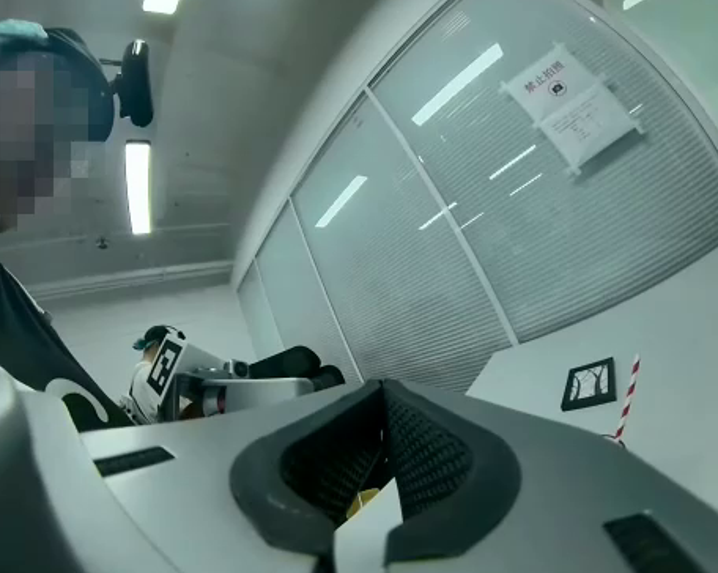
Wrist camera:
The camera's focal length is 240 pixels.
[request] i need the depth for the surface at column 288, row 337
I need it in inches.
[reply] about 93.0 in
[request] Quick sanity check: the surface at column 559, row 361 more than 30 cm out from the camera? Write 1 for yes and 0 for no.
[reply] 1
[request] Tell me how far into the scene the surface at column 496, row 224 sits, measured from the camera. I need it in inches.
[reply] about 34.3 in
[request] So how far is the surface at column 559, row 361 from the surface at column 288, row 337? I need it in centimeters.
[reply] about 224.2 cm
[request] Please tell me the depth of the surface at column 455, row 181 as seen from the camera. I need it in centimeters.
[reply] about 95.4 cm
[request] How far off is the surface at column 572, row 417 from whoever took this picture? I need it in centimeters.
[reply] about 32.4 cm
